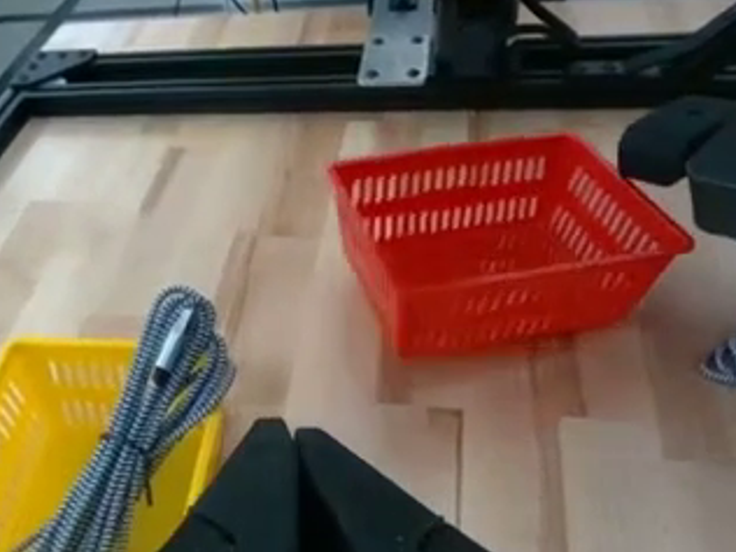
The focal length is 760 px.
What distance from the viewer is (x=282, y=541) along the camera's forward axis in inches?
2.71

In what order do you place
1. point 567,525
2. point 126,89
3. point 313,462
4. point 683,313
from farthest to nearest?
point 126,89 > point 683,313 > point 567,525 > point 313,462

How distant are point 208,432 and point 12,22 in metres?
3.40

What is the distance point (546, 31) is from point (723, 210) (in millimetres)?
371

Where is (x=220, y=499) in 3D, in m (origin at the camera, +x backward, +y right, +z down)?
(-0.078, -0.016, 0.024)

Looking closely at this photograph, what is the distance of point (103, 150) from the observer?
1.966 ft

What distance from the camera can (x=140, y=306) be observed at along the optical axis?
45.7 centimetres

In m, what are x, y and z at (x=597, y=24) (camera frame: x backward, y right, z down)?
(-0.723, 0.196, -0.220)

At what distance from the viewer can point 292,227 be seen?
1.689ft

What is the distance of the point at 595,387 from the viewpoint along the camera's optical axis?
0.40 meters

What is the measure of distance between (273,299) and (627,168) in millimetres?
204

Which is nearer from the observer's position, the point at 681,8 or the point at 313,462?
the point at 313,462

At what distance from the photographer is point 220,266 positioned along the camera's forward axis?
19.11 inches

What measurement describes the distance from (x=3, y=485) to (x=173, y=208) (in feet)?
0.86

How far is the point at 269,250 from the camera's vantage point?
497 mm

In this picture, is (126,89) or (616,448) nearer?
(616,448)

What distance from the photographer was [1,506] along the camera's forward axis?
0.32 meters
